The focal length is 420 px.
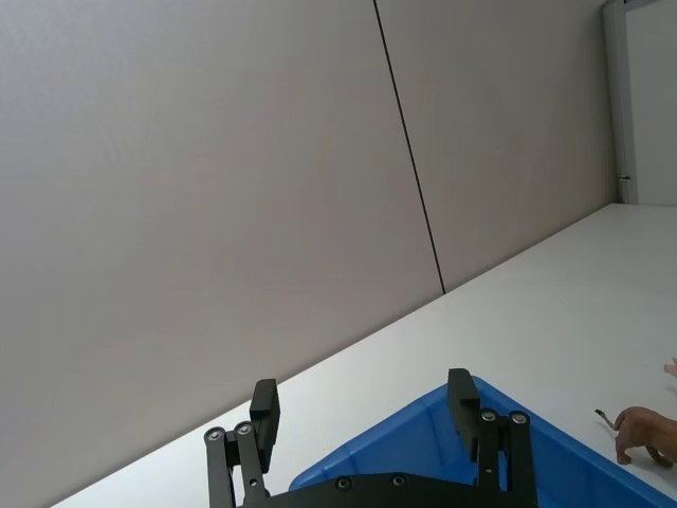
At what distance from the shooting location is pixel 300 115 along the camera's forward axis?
51.6cm

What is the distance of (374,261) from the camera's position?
23.44 inches

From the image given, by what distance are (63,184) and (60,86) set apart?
96mm

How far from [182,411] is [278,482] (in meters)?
0.17

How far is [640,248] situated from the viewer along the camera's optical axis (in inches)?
24.03

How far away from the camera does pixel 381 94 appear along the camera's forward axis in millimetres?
561

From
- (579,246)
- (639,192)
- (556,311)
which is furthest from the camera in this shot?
(639,192)

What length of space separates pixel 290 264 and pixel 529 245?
1.437 feet

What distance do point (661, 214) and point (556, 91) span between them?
0.887ft

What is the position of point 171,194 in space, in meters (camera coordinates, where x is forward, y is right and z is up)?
(0.463, -0.188, 0.060)

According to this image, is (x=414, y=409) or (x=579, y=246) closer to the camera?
(x=414, y=409)

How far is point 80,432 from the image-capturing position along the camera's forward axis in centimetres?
45.3

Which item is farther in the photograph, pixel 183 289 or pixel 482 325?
pixel 482 325

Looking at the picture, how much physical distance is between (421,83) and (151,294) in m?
0.45

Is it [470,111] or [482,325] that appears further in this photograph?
[470,111]

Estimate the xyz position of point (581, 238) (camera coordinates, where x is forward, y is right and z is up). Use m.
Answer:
(0.695, 0.405, 0.015)

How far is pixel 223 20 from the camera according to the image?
0.46 meters

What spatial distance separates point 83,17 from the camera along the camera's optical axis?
1.332ft

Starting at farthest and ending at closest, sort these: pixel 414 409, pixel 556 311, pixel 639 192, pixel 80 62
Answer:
pixel 639 192
pixel 556 311
pixel 80 62
pixel 414 409

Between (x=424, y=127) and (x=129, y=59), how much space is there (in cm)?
38.1

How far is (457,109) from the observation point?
2.020 ft

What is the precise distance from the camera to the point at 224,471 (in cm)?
14.3

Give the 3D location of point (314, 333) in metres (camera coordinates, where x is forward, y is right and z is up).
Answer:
(0.570, -0.035, -0.118)
